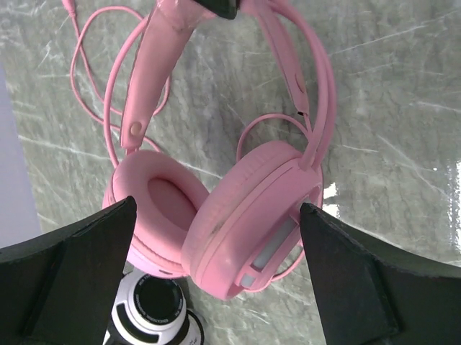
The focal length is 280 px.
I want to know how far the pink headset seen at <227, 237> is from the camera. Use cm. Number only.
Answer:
14.8
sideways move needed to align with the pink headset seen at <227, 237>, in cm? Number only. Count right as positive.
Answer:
+0.5
